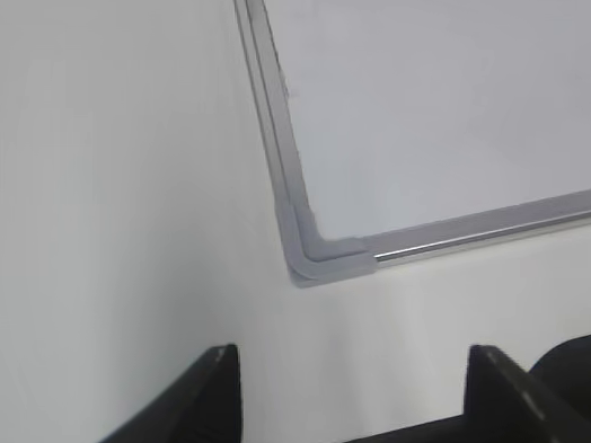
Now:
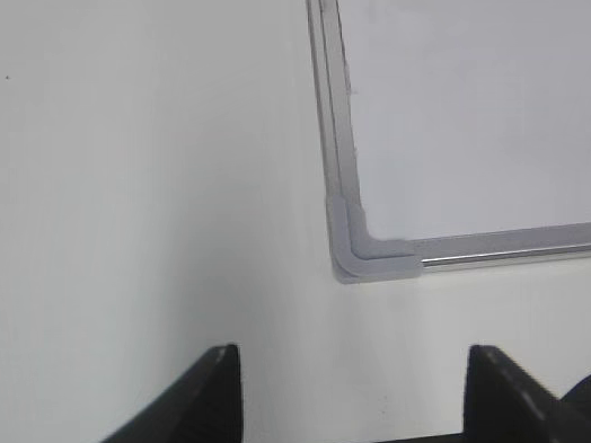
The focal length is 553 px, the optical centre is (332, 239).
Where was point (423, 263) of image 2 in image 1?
[376, 258]
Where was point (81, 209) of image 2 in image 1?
[25, 242]
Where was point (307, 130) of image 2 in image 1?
[248, 138]
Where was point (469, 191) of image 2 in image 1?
[415, 182]
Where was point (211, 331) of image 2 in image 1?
[171, 352]
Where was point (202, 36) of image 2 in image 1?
[133, 54]
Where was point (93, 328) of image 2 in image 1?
[48, 362]
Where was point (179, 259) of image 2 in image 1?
[131, 282]
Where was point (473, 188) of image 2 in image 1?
[418, 179]
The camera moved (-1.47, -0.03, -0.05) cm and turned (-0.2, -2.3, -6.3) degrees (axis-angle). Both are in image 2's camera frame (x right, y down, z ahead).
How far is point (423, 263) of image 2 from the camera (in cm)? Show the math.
In image 1: (376, 258)
Lens distortion: small
Without the rotation = (376, 258) rotated by (0.2, 2.3, 6.3) degrees = (396, 262)
Disparity in x = 396 - 423 = -27 px
Pixels from centre = 396 - 332 = 64 px
Depth = (focal length * move right - pixels from centre * move ahead) / disparity = (553 * (-1.47) - 64 * (-0.05)) / (-27) = (-812.91 - (-3.2)) / (-27) = -809.71 / (-27) = 30.0 cm
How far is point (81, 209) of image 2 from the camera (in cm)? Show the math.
In image 1: (25, 242)
Lens distortion: small
Without the rotation = (25, 242) rotated by (0.2, 2.3, 6.3) degrees = (55, 208)
Disparity in x = 55 - 81 = -26 px
Pixels from centre = 55 - 332 = -277 px
Depth = (focal length * move right - pixels from centre * move ahead) / disparity = (553 * (-1.47) - (-277) * (-0.05)) / (-26) = (-812.91 - 13.85) / (-26) = -826.76 / (-26) = 31.8 cm
